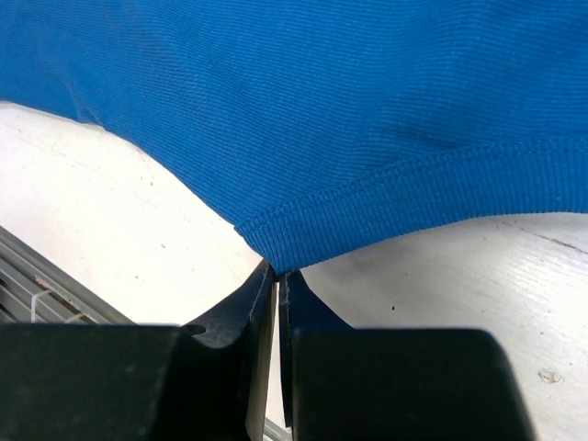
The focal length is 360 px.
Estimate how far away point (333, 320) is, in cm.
8.3
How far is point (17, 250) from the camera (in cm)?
31.3
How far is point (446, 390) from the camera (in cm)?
3.0
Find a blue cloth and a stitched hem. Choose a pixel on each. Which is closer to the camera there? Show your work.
Blue cloth: pixel (342, 126), depth ≈ 15.9 cm
Stitched hem: pixel (536, 175), depth ≈ 12.2 cm
Compare the depths: 12.2 < 15.9
Answer: stitched hem
